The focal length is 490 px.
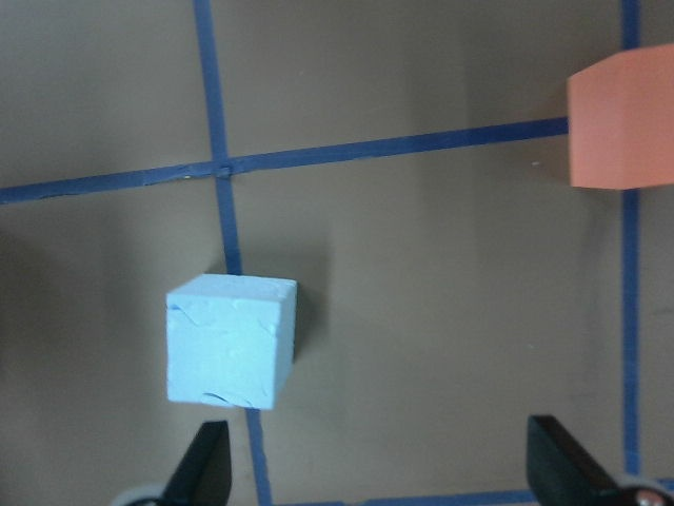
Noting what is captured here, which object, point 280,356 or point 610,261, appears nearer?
point 280,356

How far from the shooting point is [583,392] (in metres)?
0.310

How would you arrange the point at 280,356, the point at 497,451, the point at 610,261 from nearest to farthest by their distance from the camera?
the point at 280,356 → the point at 610,261 → the point at 497,451

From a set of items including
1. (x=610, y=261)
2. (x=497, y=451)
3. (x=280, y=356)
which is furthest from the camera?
(x=497, y=451)

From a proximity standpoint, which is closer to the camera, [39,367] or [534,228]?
[534,228]

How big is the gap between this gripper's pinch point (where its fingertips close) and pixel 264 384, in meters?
0.115

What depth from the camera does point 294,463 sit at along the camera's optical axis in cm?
33.3

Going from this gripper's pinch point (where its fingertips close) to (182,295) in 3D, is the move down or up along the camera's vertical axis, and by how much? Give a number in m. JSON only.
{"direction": "up", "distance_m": 0.035}

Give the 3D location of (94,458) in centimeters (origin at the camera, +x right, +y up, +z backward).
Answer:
(-17.3, -14.5, -34.4)

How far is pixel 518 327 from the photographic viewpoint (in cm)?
30.6

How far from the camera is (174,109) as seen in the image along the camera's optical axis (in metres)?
0.301

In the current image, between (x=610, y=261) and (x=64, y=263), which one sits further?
(x=64, y=263)

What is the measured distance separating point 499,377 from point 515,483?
0.075 m

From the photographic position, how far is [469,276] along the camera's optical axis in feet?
0.996

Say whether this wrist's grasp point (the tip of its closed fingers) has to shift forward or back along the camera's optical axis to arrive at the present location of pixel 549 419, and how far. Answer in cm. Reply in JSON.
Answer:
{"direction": "back", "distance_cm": 2.0}

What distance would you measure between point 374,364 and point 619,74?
0.686 ft

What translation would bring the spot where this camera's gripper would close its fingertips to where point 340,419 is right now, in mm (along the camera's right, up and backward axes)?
(-11, -53, -165)

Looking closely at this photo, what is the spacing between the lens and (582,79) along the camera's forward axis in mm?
263

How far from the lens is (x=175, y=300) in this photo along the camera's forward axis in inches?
10.22

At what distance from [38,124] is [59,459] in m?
0.231

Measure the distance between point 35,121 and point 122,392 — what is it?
0.186 meters

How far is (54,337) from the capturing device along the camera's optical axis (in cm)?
33.1

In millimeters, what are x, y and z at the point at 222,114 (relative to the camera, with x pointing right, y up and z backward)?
(-71, 85, -299)

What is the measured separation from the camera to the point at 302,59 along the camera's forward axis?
290mm

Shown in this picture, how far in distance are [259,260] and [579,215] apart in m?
0.198

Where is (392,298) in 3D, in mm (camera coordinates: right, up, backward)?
(34, -29, -310)

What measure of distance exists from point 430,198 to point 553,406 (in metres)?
0.155
